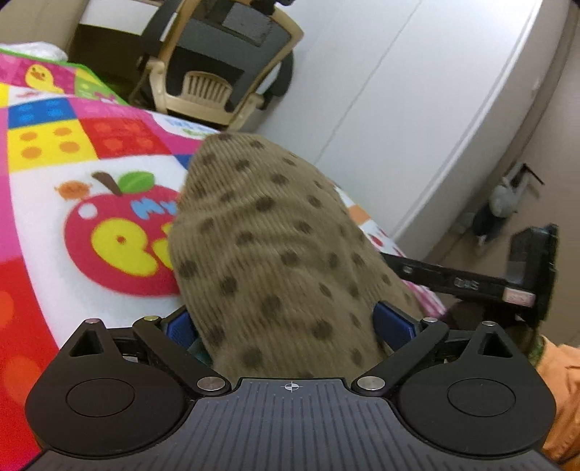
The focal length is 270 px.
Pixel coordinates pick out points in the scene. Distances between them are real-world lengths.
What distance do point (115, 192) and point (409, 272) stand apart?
0.823 feet

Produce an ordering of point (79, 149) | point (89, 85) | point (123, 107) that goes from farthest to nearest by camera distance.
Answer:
point (89, 85) > point (123, 107) > point (79, 149)

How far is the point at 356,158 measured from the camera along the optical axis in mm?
785

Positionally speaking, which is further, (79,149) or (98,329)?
(79,149)

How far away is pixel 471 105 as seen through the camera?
0.52 meters

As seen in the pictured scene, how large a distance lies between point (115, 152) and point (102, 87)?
1.820 feet

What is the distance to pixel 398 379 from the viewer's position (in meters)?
0.06

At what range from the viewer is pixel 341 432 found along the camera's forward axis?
4.4 centimetres

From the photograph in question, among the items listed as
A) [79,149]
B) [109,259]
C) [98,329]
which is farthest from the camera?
[79,149]

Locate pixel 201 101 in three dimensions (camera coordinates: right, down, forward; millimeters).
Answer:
(-318, -494, 846)

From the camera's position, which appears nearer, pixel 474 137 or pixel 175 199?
pixel 175 199

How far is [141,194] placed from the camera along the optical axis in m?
0.20

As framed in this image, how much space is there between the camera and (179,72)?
75.1cm

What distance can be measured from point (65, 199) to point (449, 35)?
37.23 inches

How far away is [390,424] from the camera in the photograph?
0.149ft

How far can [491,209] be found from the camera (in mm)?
802

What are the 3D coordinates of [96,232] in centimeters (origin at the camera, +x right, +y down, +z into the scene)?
(-12.7, -0.4, 14.5)

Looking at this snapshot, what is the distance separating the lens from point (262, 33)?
74.7 centimetres

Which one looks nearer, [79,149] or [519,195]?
[79,149]

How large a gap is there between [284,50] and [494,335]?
1.08 meters

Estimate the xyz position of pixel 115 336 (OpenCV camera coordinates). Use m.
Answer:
(-0.062, 0.035, 0.077)

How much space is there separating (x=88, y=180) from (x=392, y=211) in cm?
69.8

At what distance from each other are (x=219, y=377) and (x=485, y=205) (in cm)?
111.0
